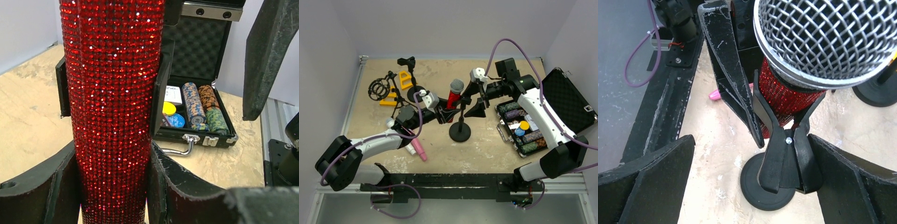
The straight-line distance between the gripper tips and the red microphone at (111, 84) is 7 cm.
